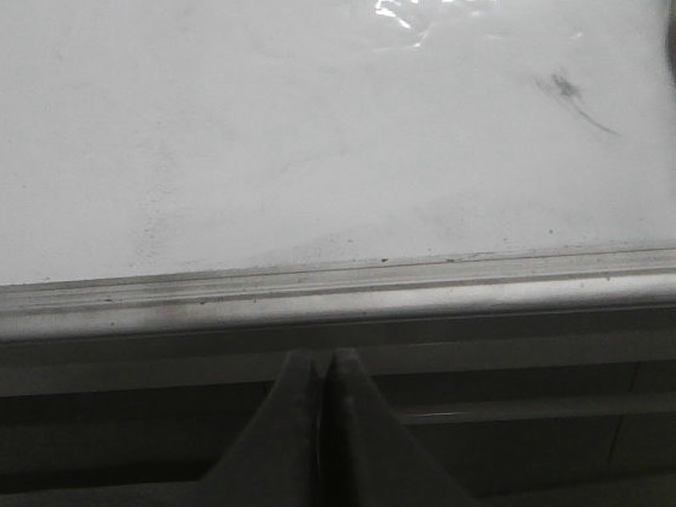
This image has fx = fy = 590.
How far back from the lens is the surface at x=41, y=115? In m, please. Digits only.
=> 0.208
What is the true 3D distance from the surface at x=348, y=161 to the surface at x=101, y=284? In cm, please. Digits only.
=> 9.5
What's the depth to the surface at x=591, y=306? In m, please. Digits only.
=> 0.193
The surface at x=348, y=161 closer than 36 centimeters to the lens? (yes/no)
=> Yes.
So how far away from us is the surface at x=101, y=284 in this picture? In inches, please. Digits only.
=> 8.0
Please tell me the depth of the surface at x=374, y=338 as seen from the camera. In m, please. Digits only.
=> 0.194
